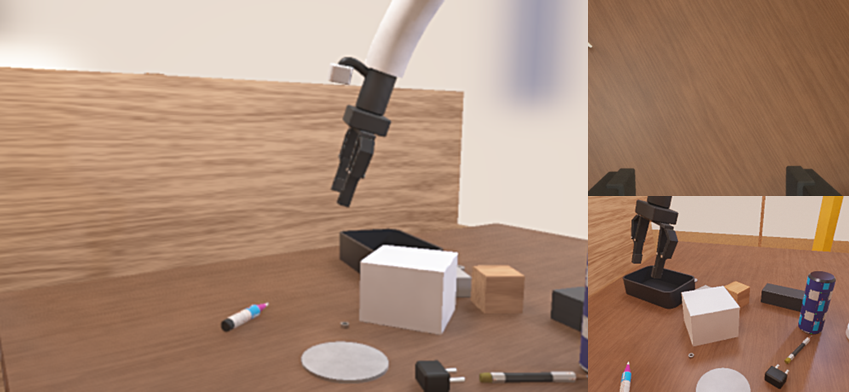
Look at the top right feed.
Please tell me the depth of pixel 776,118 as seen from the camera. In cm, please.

31.6

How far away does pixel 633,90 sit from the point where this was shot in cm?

30.0

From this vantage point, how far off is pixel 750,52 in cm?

32.3

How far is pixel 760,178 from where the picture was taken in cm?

30.4

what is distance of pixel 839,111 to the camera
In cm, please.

32.7

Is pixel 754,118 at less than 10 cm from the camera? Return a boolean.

False

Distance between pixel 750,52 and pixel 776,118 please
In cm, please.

6.1

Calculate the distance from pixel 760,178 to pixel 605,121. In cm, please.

13.4

